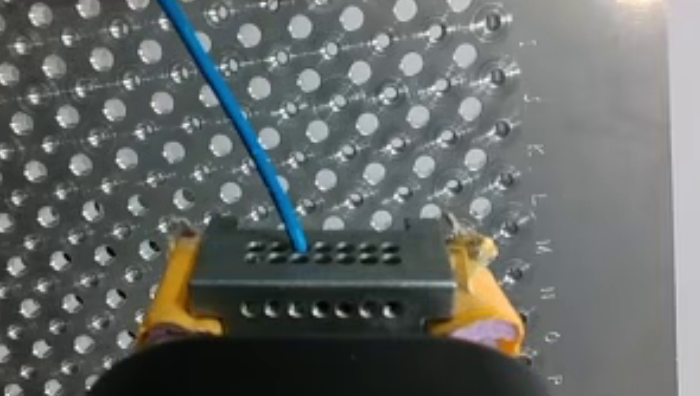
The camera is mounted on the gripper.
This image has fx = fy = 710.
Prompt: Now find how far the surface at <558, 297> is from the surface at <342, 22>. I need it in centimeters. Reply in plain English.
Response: The straight-line distance between the surface at <342, 22> and the surface at <558, 297> is 15.5 centimeters.

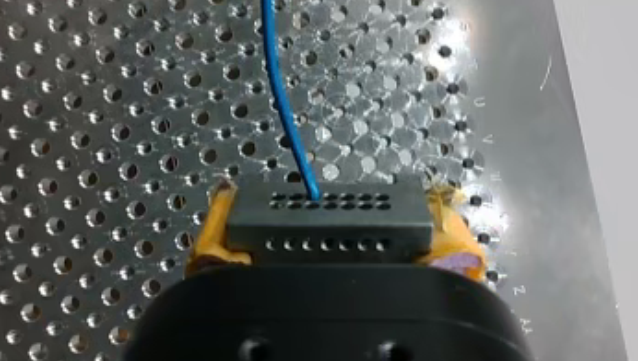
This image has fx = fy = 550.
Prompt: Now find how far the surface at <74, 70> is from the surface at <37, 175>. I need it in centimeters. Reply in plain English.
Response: The straight-line distance between the surface at <37, 175> and the surface at <74, 70> is 5.8 centimeters.

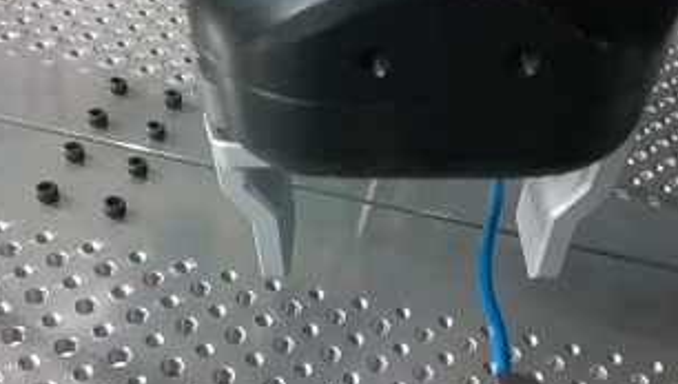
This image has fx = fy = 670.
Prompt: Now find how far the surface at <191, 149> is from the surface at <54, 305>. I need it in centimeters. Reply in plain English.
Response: The straight-line distance between the surface at <54, 305> and the surface at <191, 149> is 11.5 centimeters.

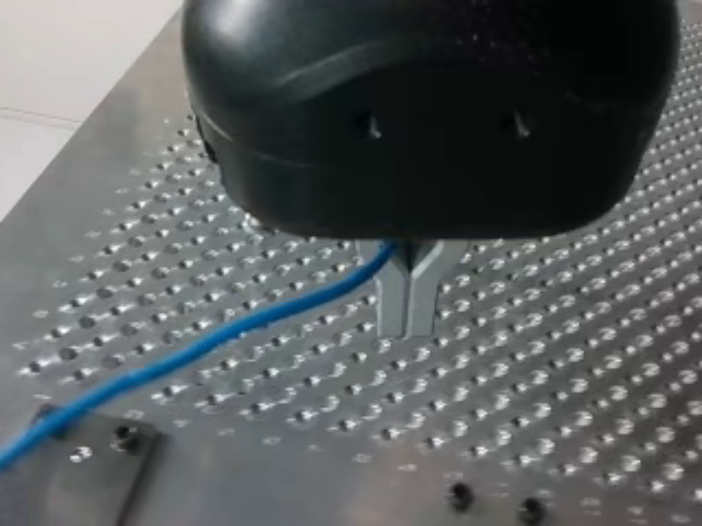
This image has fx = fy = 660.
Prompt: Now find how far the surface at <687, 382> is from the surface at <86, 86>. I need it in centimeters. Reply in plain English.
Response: The straight-line distance between the surface at <86, 86> and the surface at <687, 382> is 144.0 centimeters.

